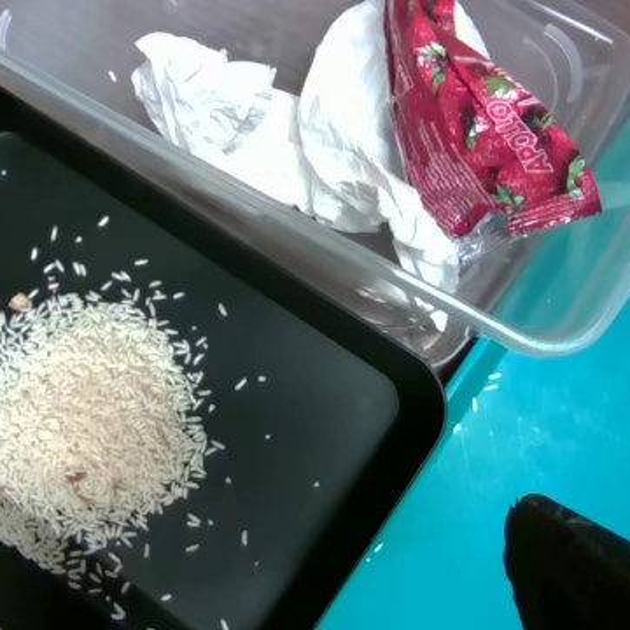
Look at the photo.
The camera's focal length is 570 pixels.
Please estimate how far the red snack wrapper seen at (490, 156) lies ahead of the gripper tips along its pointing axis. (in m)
0.144
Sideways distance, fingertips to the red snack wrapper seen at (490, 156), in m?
right 0.094
